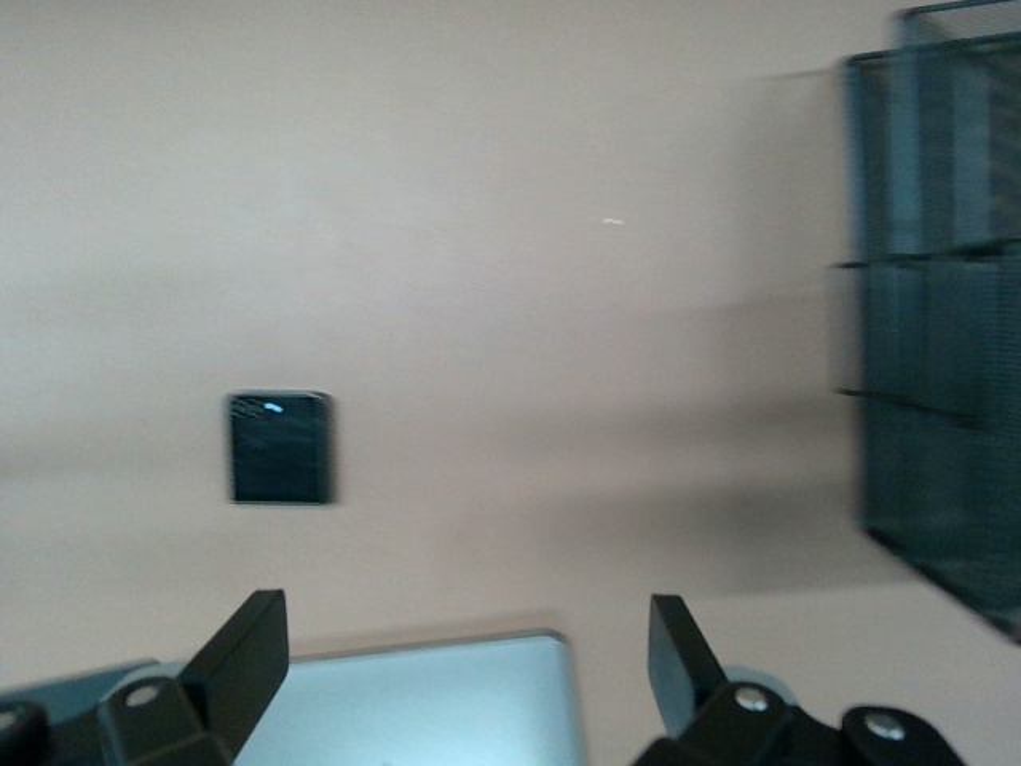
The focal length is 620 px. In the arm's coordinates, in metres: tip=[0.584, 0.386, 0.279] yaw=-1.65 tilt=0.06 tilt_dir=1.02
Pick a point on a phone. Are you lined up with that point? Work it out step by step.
Phone: pixel (281, 430)
Going straight down, the gripper lands at: (518, 433)
Gap right in the image ≈ -0.173 m
Gap up in the image ≈ 0.005 m
Image right, in the arm's axes = (cos(yaw), sin(yaw)) = (cos(-1.65), sin(-1.65)) = (-0.079, -0.997)
Image up, in the arm's axes = (-sin(yaw), cos(yaw)) = (0.997, -0.079)
Move = gap right × image right + gap up × image up = -0.173 × (-0.079, -0.997) + 0.005 × (0.997, -0.079) = (0.019, 0.172) m
Goal = tip + move = (0.584, 0.386) + (0.019, 0.172) = (0.603, 0.558) m
Length of the move = √(0.019² + 0.172²) = 0.173 m
Lined up (within 0.02 m)? 0.173 ≥ 0.02, so no
